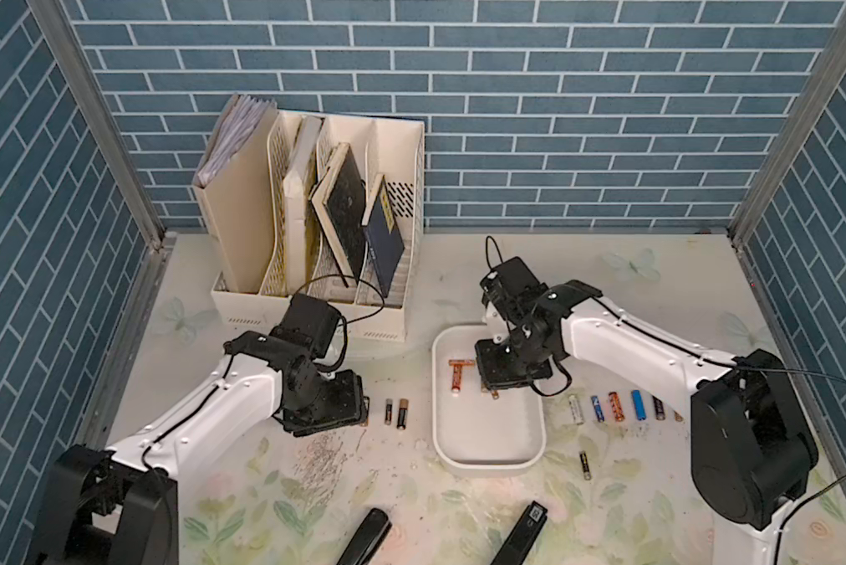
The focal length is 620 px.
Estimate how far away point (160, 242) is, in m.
1.25
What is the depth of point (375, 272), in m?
1.06
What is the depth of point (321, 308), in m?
0.72
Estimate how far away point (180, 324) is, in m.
1.09
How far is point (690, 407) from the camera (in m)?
0.52
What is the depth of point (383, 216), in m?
1.08
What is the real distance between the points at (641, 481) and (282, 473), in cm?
53.4
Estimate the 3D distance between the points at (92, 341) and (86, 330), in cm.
3.3
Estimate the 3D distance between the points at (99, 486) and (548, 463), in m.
0.64
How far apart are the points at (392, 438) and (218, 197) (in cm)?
44.2
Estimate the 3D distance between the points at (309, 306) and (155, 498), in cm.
31.8
